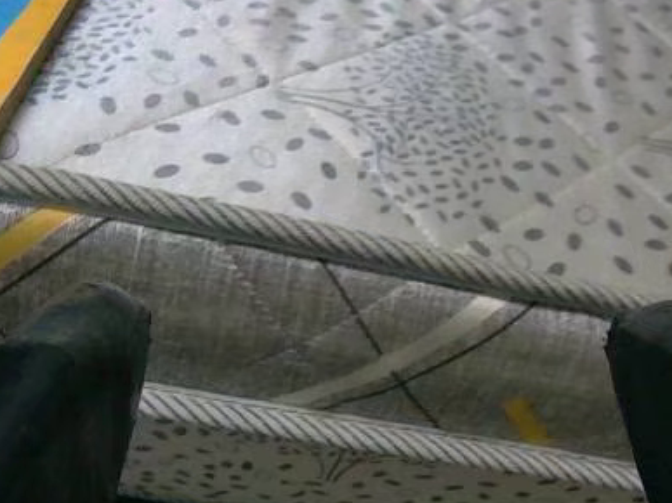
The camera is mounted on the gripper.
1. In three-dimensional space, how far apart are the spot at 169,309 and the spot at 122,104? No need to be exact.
0.08m
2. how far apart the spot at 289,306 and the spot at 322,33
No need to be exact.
0.13m
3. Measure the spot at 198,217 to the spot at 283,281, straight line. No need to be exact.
0.03m
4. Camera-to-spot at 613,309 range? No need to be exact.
0.25m
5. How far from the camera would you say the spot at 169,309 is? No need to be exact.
0.23m
